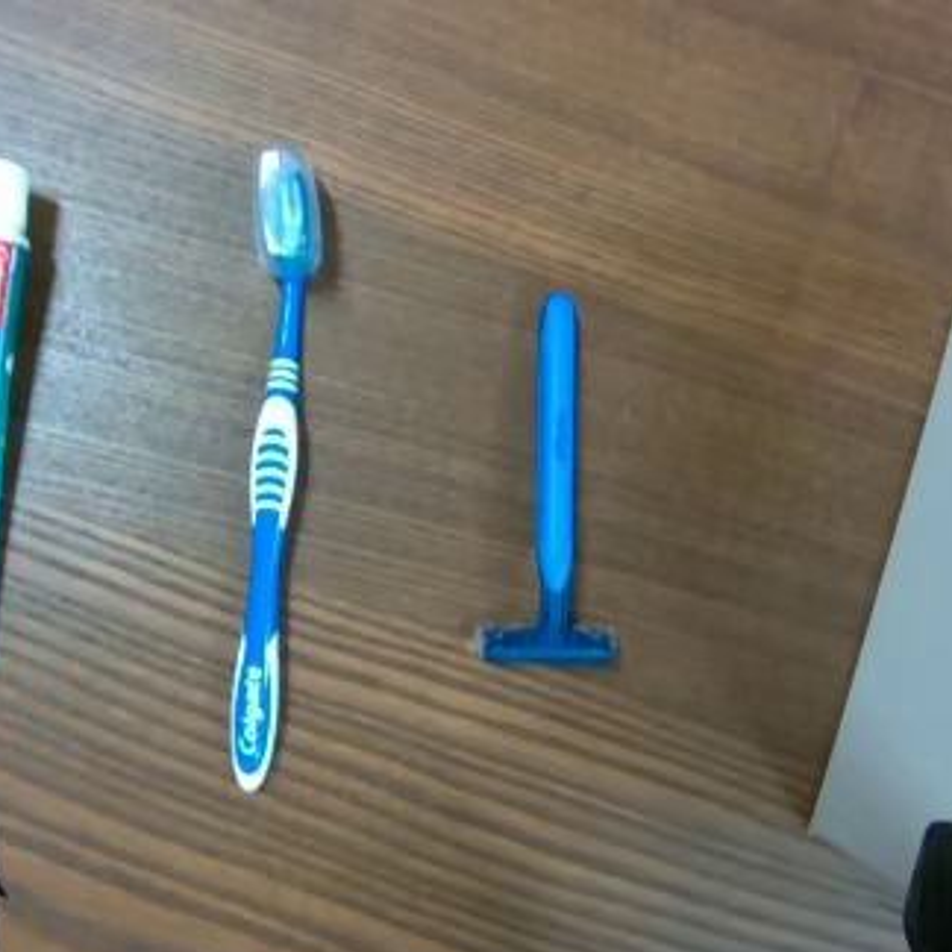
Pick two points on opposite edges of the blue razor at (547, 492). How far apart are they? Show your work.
Physical span ~ 11.1 cm
Endpoints: (547, 301), (547, 662)
Span in pixels = 662 - 301 = 361 px
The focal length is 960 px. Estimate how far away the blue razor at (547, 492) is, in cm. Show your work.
Depth = focal length * physical span / span in pixels = 960 * 11.1 / 361 = 29.5 cm
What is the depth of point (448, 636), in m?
0.296
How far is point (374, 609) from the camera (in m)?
0.294
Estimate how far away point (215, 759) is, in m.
0.289
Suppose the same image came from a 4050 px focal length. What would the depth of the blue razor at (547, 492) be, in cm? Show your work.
Depth = focal length * physical span / span in pixels = 4050 * 11.1 / 361 = 124.5 cm
